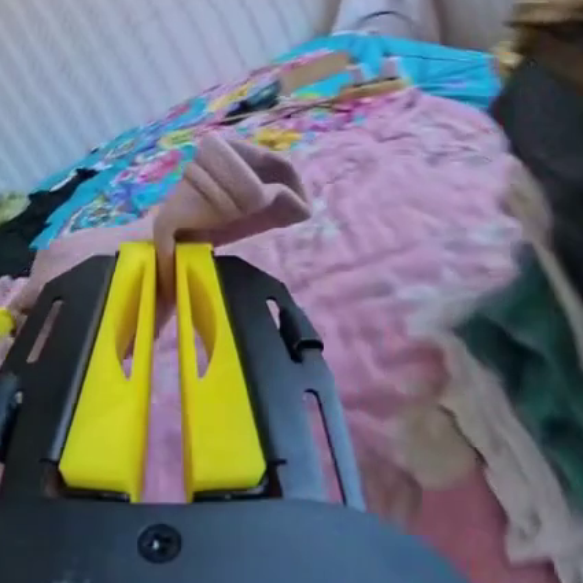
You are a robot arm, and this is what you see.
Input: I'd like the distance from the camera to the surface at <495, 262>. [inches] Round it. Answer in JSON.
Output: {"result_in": 16}
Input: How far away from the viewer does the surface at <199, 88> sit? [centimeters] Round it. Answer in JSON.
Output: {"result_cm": 162}
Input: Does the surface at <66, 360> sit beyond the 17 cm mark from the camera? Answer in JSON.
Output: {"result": false}
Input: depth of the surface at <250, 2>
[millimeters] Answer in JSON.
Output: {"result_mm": 1431}
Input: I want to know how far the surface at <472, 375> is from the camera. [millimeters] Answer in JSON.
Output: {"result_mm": 319}
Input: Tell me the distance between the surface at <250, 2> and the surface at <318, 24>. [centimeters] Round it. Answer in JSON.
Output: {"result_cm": 34}
